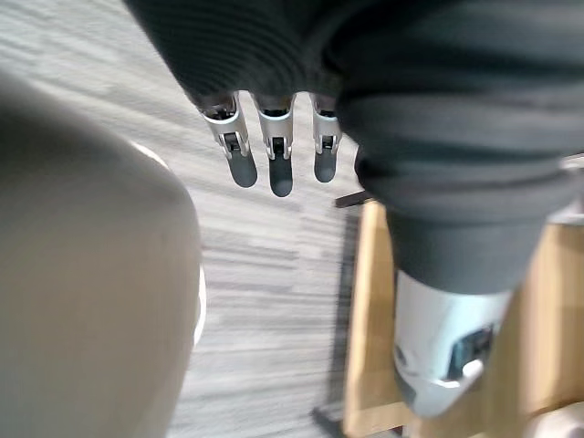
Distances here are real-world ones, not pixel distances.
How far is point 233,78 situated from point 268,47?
0.020 metres

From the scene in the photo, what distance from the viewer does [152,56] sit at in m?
0.542

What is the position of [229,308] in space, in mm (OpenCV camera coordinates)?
(-151, 176, 590)

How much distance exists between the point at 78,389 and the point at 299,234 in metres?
0.550

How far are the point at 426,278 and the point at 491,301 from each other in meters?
0.014

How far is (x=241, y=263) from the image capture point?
0.609 m

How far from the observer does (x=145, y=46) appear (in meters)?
0.536

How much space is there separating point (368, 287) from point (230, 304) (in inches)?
12.54

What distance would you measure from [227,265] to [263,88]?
0.542 meters

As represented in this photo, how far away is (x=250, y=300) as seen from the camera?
616 mm

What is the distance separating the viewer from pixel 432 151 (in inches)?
2.08

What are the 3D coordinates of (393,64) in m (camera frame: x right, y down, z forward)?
(0.017, -0.029, 0.049)

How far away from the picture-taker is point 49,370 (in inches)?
5.86

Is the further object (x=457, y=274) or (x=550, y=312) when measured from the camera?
(x=550, y=312)

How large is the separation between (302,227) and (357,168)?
62.7 cm

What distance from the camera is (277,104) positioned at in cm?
11.5

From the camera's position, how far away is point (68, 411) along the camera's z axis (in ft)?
0.503

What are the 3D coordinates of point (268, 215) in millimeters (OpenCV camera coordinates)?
(-74, -27, 650)

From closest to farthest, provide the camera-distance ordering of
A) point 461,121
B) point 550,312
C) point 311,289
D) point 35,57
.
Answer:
point 461,121, point 550,312, point 35,57, point 311,289

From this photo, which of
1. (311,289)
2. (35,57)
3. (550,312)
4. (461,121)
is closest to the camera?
(461,121)

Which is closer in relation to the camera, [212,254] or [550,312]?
[550,312]

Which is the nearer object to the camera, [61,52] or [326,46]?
[326,46]

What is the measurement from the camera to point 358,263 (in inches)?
26.57
